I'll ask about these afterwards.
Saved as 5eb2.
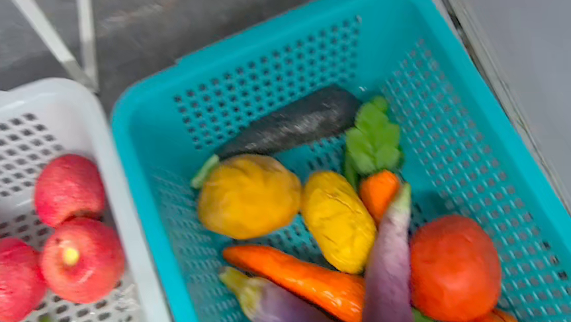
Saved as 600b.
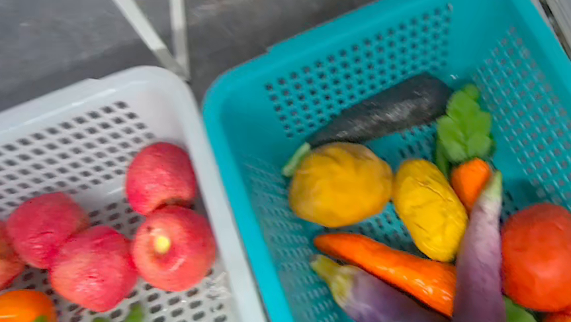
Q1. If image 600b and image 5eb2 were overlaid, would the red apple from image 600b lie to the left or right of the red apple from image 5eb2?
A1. right

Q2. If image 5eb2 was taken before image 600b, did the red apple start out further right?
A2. no

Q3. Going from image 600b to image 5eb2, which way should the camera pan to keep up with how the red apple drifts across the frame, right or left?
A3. left

